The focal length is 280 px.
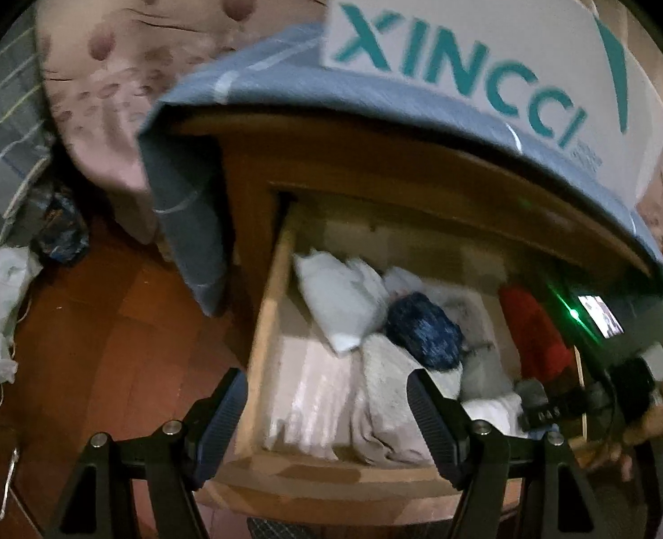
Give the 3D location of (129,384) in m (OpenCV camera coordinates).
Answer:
(-0.445, 0.240, 0.446)

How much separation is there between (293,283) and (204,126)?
8.13 inches

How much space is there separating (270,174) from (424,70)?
127 millimetres

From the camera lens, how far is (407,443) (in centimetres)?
18.1

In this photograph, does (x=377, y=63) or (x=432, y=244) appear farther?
(x=432, y=244)

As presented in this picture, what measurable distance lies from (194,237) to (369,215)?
22.0cm

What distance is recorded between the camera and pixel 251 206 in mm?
218

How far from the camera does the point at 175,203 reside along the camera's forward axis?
0.569 feet

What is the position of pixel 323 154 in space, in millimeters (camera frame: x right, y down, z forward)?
(-5, -75, 169)

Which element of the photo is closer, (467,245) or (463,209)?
(463,209)

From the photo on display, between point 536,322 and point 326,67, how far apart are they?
34.7 centimetres

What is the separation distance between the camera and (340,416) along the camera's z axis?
0.240 metres

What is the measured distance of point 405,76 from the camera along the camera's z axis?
0.129m

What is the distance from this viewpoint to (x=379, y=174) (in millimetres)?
175

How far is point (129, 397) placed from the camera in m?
0.431

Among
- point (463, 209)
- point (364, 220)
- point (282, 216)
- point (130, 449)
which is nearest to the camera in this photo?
point (130, 449)

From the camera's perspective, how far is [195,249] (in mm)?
234

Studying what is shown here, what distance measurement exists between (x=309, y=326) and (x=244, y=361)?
0.309 metres

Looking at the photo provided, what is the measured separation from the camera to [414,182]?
0.174 metres

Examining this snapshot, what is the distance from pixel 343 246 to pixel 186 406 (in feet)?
1.445

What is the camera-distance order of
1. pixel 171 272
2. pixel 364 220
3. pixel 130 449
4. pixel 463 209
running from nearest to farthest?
pixel 130 449 → pixel 463 209 → pixel 364 220 → pixel 171 272

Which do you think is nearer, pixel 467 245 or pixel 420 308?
pixel 420 308

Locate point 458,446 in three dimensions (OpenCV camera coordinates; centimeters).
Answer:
(3.8, 5.1, 6.2)
